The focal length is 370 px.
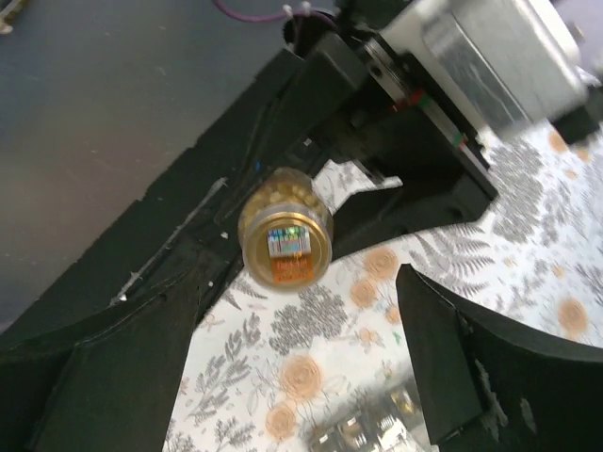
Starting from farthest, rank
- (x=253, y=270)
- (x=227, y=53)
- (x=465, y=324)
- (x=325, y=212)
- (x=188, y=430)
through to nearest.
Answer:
1. (x=227, y=53)
2. (x=188, y=430)
3. (x=325, y=212)
4. (x=253, y=270)
5. (x=465, y=324)

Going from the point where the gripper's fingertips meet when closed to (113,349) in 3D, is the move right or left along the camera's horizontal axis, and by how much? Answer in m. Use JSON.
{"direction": "left", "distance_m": 0.041}

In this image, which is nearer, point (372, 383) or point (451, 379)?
point (451, 379)

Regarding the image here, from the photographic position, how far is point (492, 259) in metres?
0.430

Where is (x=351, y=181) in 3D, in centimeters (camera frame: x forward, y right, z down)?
(42.9, 5.8, -5.7)

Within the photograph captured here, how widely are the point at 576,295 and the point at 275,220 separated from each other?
17.36 inches

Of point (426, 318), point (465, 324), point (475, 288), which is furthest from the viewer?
point (475, 288)

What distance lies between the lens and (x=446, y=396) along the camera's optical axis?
0.101 meters

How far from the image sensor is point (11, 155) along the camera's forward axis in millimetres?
373

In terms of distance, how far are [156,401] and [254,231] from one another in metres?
0.077

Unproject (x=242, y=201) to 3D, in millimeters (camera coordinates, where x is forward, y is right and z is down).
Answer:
(200, -32, -15)

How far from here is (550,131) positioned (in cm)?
50.9

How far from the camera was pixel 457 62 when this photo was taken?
0.100 metres

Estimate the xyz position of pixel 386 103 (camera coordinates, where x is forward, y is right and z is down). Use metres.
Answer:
(0.168, 0.039, -0.058)

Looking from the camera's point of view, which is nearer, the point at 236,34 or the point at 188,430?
the point at 188,430

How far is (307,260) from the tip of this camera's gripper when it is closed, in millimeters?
19

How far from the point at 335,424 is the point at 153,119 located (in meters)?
0.370

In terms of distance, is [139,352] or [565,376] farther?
[139,352]

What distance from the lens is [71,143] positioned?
1.273 feet

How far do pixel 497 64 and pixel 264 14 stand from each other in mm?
470

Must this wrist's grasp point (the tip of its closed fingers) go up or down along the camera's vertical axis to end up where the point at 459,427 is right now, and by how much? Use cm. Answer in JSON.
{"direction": "down", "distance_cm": 3.1}

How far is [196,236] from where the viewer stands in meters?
0.380

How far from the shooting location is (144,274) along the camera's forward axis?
358 millimetres

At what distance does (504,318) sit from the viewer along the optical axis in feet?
0.306

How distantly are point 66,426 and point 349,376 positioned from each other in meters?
0.325

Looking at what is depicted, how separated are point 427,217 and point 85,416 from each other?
0.499 ft

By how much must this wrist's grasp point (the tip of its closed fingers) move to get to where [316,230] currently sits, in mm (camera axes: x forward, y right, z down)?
(18, 8, -19)
